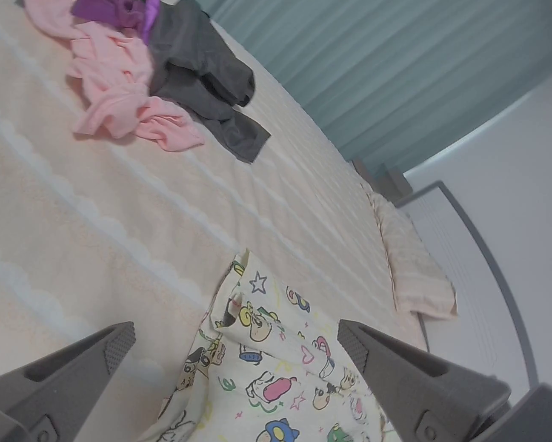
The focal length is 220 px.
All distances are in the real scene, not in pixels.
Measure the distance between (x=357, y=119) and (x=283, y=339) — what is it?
1.602 metres

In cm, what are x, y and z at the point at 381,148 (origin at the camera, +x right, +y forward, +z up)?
(81.0, 158.0, 53.4)

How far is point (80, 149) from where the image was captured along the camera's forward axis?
148 mm

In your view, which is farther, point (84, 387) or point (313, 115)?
point (313, 115)

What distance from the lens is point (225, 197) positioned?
0.916 feet

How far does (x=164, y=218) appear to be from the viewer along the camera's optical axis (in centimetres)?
19.3

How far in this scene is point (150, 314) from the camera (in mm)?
144

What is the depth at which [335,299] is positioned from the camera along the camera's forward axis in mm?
385

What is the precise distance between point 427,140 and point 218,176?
5.897ft

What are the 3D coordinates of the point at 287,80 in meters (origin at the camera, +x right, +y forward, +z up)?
(0.106, 1.318, 0.922)

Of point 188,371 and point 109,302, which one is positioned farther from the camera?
point 188,371

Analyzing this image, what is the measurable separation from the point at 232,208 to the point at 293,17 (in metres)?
1.450

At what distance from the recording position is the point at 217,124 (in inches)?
12.75

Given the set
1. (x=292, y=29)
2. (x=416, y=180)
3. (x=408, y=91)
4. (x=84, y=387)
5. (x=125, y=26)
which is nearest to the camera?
(x=84, y=387)

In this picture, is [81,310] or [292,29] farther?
[292,29]

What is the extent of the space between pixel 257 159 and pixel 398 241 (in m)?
0.794

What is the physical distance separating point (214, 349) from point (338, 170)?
0.890 m

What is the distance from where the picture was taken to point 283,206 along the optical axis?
38.8 centimetres

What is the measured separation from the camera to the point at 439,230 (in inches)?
45.45

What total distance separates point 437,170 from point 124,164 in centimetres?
185.9

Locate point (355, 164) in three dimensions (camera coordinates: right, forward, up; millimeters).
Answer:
(628, 1680, 436)

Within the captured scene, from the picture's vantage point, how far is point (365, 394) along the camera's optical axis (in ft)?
1.055

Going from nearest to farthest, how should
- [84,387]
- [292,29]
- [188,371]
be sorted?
1. [84,387]
2. [188,371]
3. [292,29]
